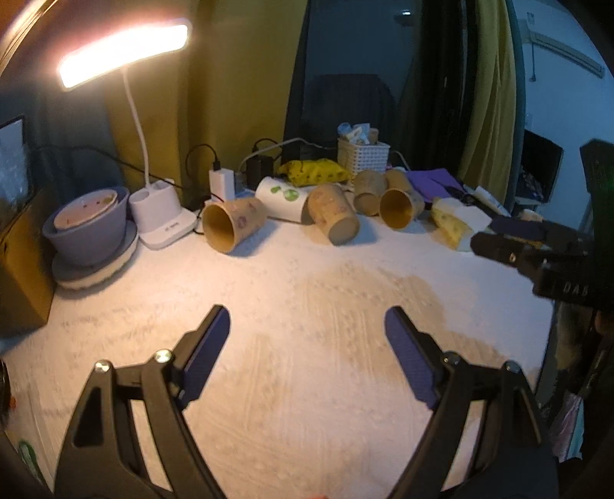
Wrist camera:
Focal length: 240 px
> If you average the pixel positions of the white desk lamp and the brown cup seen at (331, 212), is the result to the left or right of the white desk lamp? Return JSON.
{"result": "right"}
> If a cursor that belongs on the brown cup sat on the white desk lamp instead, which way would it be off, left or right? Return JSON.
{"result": "left"}
